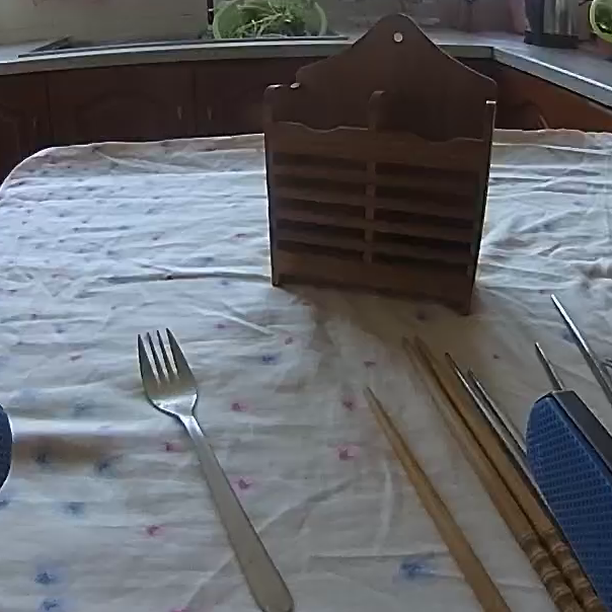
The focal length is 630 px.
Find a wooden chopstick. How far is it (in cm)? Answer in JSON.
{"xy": [488, 597], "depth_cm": 19.6}
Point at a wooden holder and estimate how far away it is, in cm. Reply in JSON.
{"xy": [382, 131], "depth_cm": 37.8}
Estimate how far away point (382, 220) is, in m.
0.40
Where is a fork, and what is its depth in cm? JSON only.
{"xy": [168, 377], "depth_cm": 33.7}
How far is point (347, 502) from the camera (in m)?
0.25
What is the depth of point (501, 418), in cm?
29.7
